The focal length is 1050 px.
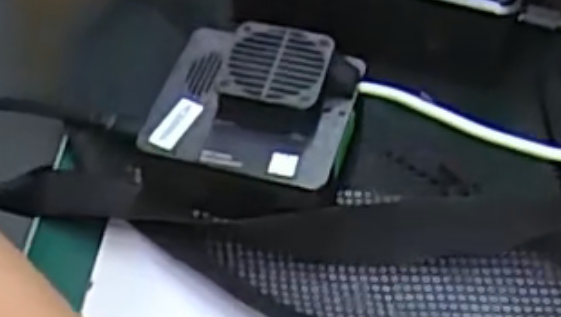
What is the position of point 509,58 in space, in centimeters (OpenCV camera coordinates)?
(9.9, -4.3, 45.4)

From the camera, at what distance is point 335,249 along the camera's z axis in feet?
1.337

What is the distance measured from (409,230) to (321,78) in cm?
6.9

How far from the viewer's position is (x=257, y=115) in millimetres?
407

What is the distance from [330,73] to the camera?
0.418 meters

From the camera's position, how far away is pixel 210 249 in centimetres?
40.7

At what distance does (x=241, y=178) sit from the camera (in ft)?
1.312

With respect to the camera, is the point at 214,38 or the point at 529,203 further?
the point at 214,38

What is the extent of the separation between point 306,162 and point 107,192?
8.5cm

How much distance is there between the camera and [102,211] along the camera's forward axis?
16.76 inches

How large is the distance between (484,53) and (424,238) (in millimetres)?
99

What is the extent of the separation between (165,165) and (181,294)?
5.0 centimetres

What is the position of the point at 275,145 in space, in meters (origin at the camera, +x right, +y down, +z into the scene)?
(-0.002, -0.005, 0.402)

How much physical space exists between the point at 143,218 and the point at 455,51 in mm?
156

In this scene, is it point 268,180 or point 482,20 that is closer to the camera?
point 268,180

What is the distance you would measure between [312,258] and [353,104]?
0.209ft

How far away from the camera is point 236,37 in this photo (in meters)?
0.434

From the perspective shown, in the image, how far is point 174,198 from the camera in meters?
0.412

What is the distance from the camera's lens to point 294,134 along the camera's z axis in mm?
404

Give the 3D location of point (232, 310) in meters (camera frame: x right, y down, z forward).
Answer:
(-0.018, 0.058, 0.399)

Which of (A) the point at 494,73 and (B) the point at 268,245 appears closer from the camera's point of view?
(B) the point at 268,245
